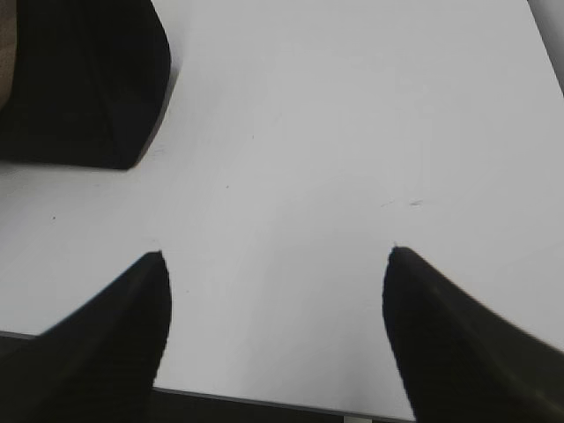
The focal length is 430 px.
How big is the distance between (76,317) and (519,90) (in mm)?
511

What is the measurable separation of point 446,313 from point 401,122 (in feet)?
1.27

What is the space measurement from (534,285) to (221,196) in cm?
27.4

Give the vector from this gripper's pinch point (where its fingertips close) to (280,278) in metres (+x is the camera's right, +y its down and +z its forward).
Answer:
(-0.002, 0.043, 0.233)

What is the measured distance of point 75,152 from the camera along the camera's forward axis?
38.7 cm

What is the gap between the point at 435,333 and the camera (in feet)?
0.29

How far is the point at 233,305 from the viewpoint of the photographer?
34.2 cm

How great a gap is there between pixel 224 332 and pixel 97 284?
0.11 meters

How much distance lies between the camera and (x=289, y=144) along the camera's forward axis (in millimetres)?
430

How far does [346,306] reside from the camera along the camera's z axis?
34.3cm

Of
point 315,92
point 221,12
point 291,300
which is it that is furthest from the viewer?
point 221,12

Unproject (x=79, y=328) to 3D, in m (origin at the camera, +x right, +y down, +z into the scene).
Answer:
(-0.038, 0.025, 0.081)

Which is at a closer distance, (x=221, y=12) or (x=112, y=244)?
(x=112, y=244)

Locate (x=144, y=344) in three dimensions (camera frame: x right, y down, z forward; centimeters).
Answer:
(-3.2, 3.4, 10.0)

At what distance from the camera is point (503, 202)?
1.307 ft

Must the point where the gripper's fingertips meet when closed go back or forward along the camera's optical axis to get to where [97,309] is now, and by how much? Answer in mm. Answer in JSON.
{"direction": "back", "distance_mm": 34}

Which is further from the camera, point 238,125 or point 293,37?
point 293,37

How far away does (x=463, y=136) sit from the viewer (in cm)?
44.0

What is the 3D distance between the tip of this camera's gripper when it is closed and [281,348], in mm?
223

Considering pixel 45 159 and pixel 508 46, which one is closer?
pixel 45 159

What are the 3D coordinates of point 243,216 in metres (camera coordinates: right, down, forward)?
(-0.036, 0.019, 0.385)

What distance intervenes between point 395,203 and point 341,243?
67 millimetres

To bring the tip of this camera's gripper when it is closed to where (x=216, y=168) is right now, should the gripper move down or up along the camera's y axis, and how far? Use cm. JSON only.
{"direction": "up", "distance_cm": 5.1}

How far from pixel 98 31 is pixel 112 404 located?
1.047 ft

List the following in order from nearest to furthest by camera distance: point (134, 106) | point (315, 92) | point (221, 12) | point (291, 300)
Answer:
point (291, 300), point (134, 106), point (315, 92), point (221, 12)

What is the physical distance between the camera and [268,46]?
0.51 metres

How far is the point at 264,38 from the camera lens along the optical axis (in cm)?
51.4
